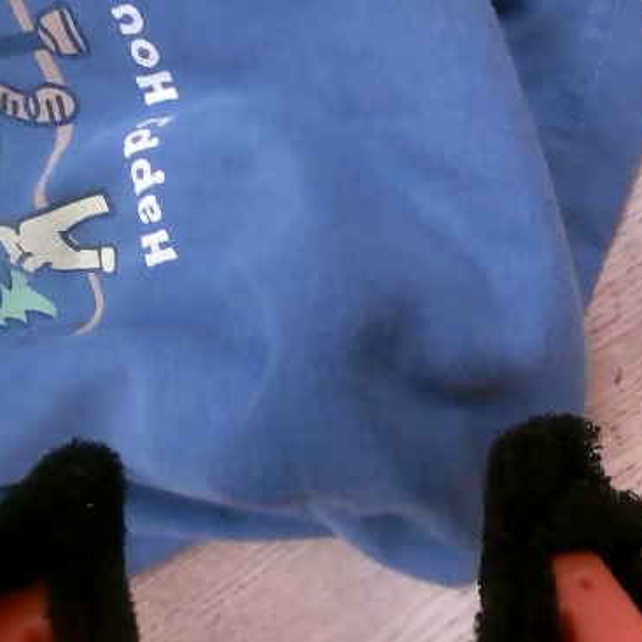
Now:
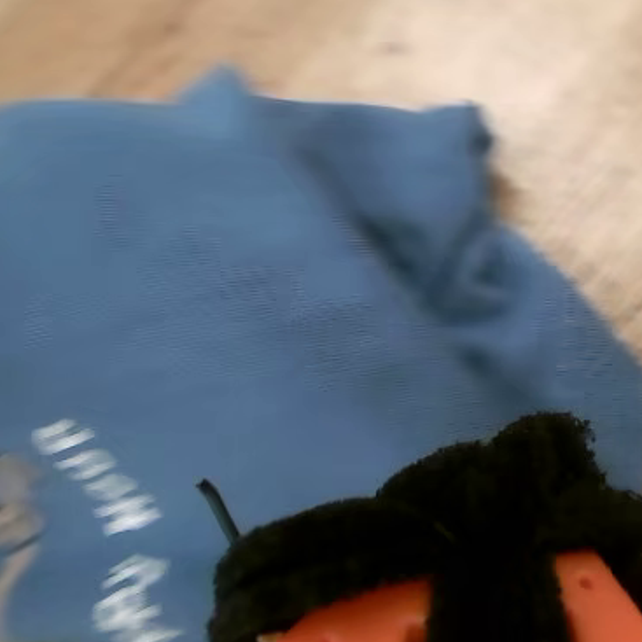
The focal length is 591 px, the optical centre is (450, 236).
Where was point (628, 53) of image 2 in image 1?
out of view
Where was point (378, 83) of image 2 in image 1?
out of view
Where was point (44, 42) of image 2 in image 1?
out of view
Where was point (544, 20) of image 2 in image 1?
out of view
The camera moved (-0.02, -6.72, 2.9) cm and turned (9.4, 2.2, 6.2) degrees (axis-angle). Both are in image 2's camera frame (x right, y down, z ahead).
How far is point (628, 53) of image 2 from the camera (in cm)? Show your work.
Same point in image 1: out of view, so can't triangulate
Depth ≈ 16.9 cm
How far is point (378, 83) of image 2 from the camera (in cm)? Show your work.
Same point in image 1: out of view, so can't triangulate
Depth ≈ 19.1 cm
